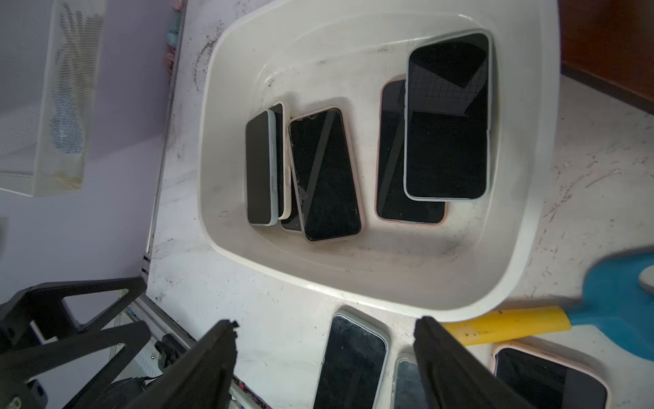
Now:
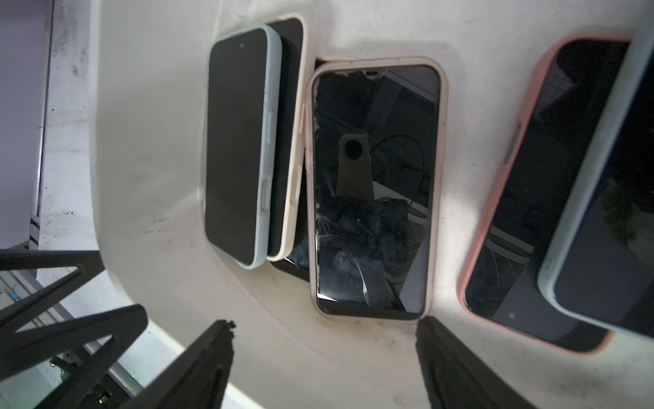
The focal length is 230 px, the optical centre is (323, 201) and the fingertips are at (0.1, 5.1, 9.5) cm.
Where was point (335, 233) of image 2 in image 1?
[308, 194]
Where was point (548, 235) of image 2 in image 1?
[401, 162]
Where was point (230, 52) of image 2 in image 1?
[254, 124]
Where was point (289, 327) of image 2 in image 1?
[293, 253]
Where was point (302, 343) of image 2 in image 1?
[300, 257]
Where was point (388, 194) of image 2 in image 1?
[330, 169]
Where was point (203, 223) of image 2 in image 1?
[246, 214]
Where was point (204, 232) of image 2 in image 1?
[247, 219]
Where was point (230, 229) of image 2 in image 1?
[259, 207]
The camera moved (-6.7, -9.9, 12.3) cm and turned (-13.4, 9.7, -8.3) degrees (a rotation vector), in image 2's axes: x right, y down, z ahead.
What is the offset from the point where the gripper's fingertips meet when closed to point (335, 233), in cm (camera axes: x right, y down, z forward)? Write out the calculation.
In image 1: (308, 194)
Lens distortion: small
With the camera's turn undone = (308, 194) rotated by (13.4, -9.7, 8.3) degrees = (272, 133)
Shift in y = 133 - 233 = -100 px
Pixels from centre = 133 - 201 = -68 px
Depth = (focal length * move down - pixels from centre * move ahead) / shift = (230 * (-9.9) - (-68) * 12.3) / (-100) = (-2277 - (-836.4)) / (-100) = -1440.6 / (-100) = 14.4 cm
Right of the camera = (x - centre x) * depth / focal length = (335 - 323) * 14.4 / 230 = 0.8 cm
Down from the camera = (y - centre y) * depth / focal length = (233 - 201) * 14.4 / 230 = 2.0 cm
Offset = (right, down, depth) - fingertips = (0.8, 2.0, 14.4) - (0.1, 5.1, 9.5) = (0.7, -3.1, 4.9) cm
Between the fingers? no
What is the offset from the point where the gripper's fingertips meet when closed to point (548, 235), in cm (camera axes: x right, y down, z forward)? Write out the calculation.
In image 1: (401, 162)
Lens distortion: small
With the camera's turn undone = (401, 162) rotated by (13.4, -9.7, 8.3) degrees = (372, 116)
Shift in x = 372 - 548 = -176 px
Pixels from centre = 372 - 323 = 49 px
Depth = (focal length * move right - pixels from centre * move ahead) / shift = (230 * (-6.7) - 49 * 12.3) / (-176) = (-1541 - 602.7) / (-176) = -2143.7 / (-176) = 12.2 cm
Right of the camera = (x - centre x) * depth / focal length = (548 - 323) * 12.2 / 230 = 11.9 cm
Down from the camera = (y - centre y) * depth / focal length = (235 - 201) * 12.2 / 230 = 1.8 cm
Offset = (right, down, depth) - fingertips = (11.9, 1.8, 12.2) - (0.1, 5.1, 9.5) = (11.8, -3.3, 2.7) cm
Between the fingers? no
